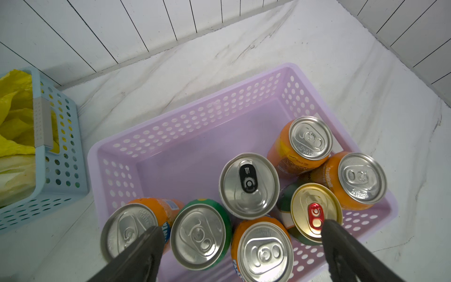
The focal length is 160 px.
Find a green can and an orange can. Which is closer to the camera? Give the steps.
Green can: at (201, 231), depth ≈ 15.4 cm
Orange can: at (351, 173), depth ≈ 17.6 cm
Comparison: 15.4 < 17.6
Closer: green can
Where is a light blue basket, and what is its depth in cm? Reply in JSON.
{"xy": [61, 186], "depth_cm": 22.2}
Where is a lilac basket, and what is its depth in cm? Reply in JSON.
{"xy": [166, 158], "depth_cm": 28.3}
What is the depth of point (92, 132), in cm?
30.0
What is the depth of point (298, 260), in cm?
19.5
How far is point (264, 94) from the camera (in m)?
0.301
